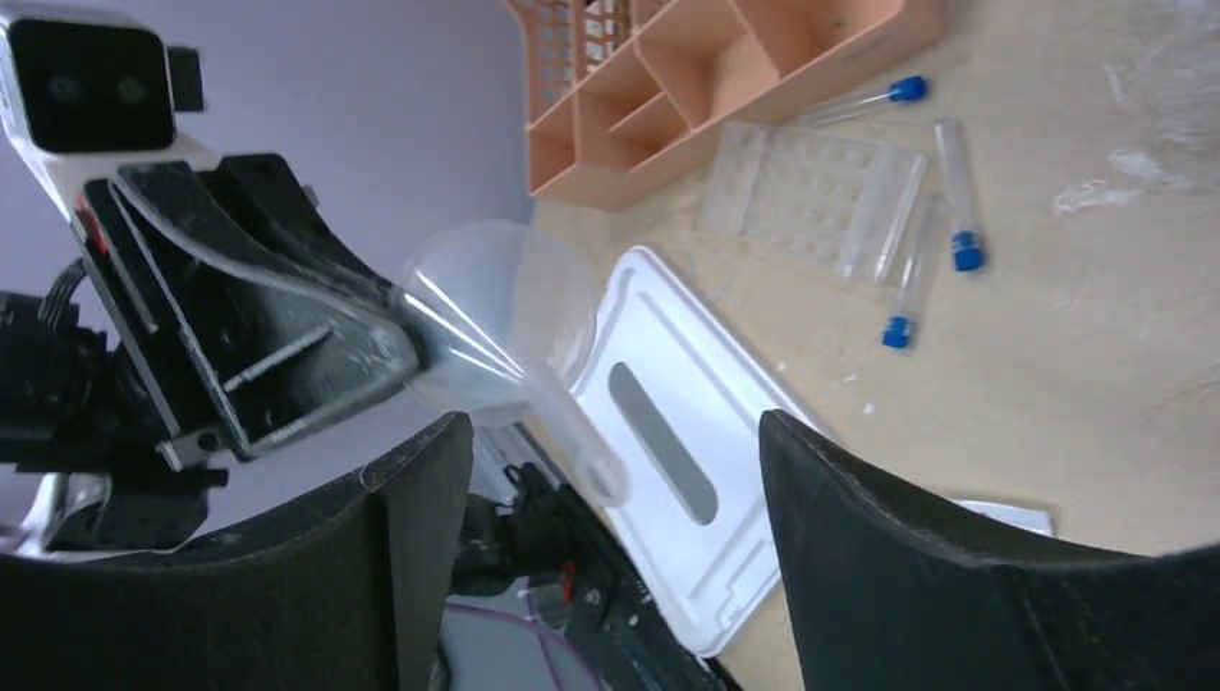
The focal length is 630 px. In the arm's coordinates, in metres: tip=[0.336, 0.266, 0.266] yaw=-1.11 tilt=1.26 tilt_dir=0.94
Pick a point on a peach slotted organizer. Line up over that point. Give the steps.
Peach slotted organizer: at (649, 71)
Spot straight below the gripper: (1055, 421)
Gap right in the picture ~ -0.201 m
Gap up in the picture ~ 0.243 m
Picture right, in the arm's axes = (cos(yaw), sin(yaw)) = (cos(-1.11), sin(-1.11)) = (0.445, -0.896)
Picture up, in the arm's axes = (-sin(yaw), cos(yaw)) = (0.896, 0.445)
Move = gap right * picture right + gap up * picture up = -0.201 * (0.445, -0.896) + 0.243 * (0.896, 0.445) = (0.128, 0.288) m
Target = tip + move = (0.336, 0.266) + (0.128, 0.288) = (0.464, 0.554) m
Distance to move = sqrt(0.128**2 + 0.288**2) = 0.315 m
Already lined up (within 0.02 m)? 0.315 >= 0.02, so no
